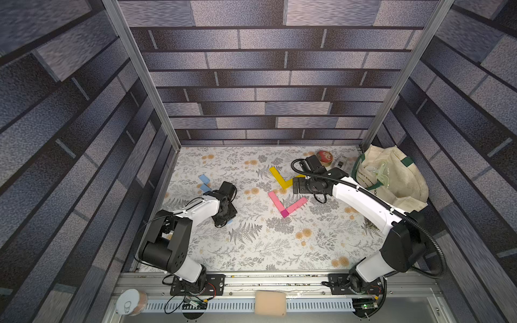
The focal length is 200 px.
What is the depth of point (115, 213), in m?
0.744
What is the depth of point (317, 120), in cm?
114.1
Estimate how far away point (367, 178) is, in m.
0.874
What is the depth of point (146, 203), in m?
0.952
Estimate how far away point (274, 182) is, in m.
1.063
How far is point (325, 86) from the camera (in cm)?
97.9
